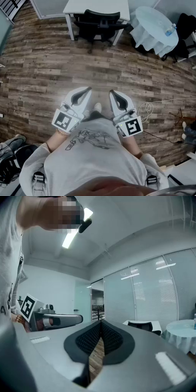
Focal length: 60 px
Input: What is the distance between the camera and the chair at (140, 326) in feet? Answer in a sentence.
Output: Its depth is about 2.1 feet.
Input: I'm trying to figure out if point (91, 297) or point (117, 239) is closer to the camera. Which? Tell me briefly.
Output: point (117, 239)
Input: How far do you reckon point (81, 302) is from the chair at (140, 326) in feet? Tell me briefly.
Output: Approximately 8.9 feet.
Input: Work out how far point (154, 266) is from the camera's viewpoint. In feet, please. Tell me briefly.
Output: 3.8 feet or so.
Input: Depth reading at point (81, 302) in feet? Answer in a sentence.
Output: The camera is 9.6 feet from point (81, 302).
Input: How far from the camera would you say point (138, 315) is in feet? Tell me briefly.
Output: 5.1 feet or so.
